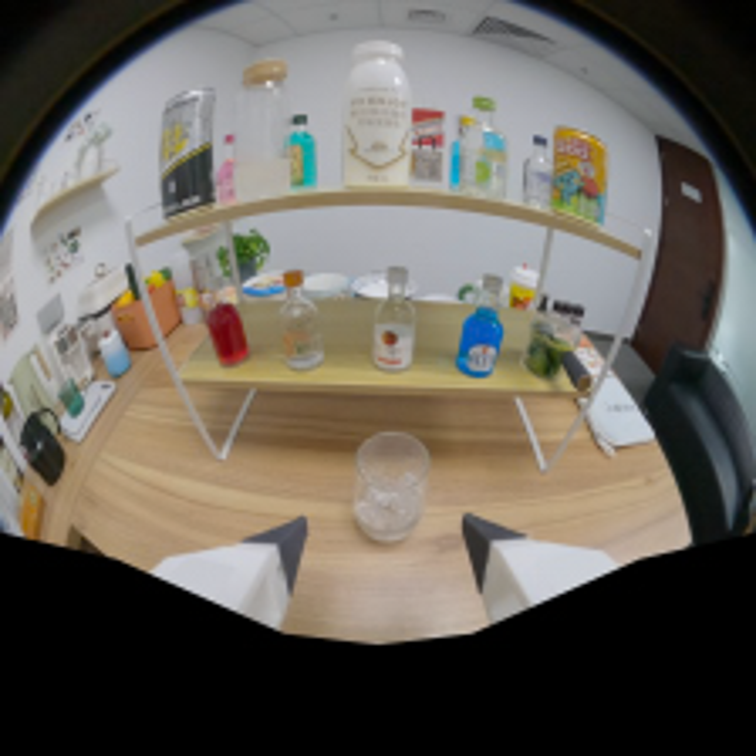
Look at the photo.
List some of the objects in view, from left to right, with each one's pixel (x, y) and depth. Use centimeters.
1. red liquid bottle: [227, 335]; 27.1 cm
2. clear glass bottle: [227, 177]; 24.6 cm
3. green plant: [251, 248]; 127.1 cm
4. clear glass bottle: [298, 318]; 25.4 cm
5. clear glass bottle: [305, 150]; 23.8 cm
6. two-tier wooden shelf rack: [349, 325]; 36.5 cm
7. clear glass cup: [393, 467]; 29.4 cm
8. clear glass bottle: [396, 318]; 25.3 cm
9. blue liquid bottle: [480, 339]; 25.6 cm
10. clear glass bottle: [484, 146]; 15.4 cm
11. clear glass bottle: [538, 170]; 22.1 cm
12. glass jar: [551, 335]; 25.1 cm

